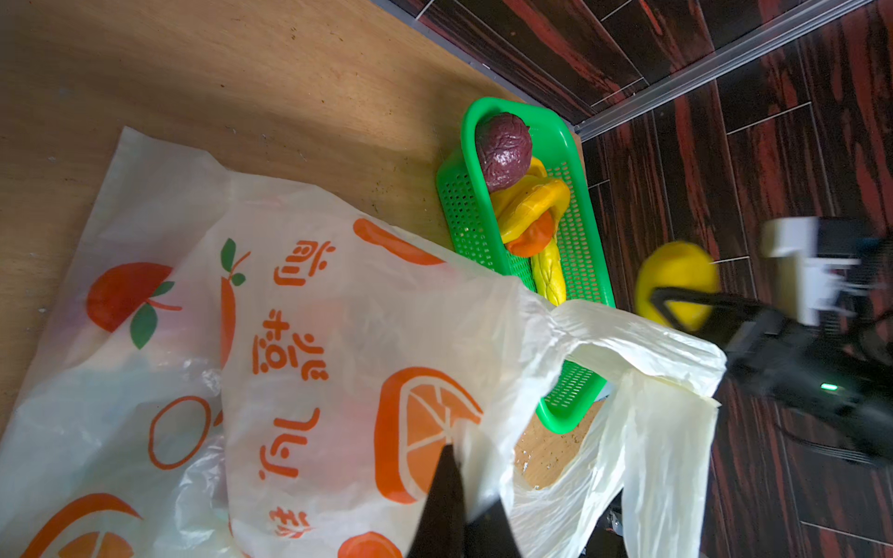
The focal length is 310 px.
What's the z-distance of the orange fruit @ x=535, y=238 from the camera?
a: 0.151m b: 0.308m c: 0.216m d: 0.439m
d: 0.439m
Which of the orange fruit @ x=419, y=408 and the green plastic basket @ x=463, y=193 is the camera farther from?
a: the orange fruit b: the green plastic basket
b: the green plastic basket
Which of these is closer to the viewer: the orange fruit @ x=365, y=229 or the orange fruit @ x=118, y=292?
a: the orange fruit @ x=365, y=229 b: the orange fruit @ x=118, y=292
a: the orange fruit @ x=365, y=229
